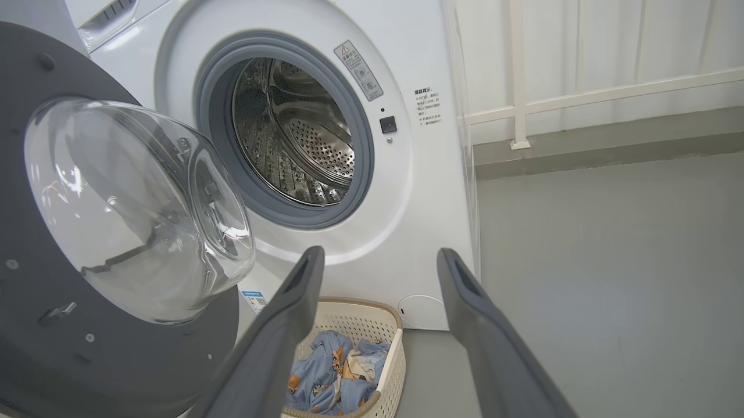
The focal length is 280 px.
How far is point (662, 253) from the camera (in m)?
0.611
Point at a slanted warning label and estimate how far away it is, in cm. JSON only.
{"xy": [347, 53], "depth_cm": 36.5}
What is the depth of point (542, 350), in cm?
51.0
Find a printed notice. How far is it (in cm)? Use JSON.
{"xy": [427, 97], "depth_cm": 35.1}
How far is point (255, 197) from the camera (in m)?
0.565
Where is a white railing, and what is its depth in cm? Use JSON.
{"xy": [523, 108], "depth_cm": 101.1}
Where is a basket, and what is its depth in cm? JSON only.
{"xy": [362, 318], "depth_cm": 58.0}
